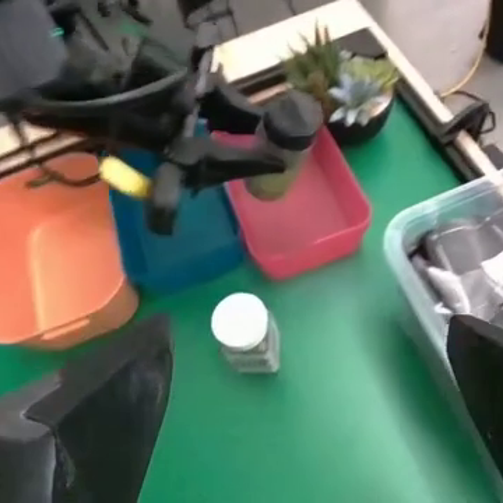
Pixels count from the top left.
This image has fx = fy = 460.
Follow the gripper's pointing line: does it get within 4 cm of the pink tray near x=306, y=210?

No.

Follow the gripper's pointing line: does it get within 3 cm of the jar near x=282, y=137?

Yes.

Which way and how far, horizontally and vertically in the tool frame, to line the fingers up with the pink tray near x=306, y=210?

3.1 cm to the right / 8.4 cm down.

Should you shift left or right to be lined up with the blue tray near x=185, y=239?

Left.

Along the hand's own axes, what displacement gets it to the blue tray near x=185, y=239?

11.3 cm to the left / 11.7 cm down / 41.5 cm forward.

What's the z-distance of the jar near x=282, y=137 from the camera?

About 34.8 cm.

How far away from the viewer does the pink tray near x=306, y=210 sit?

About 53.8 cm.

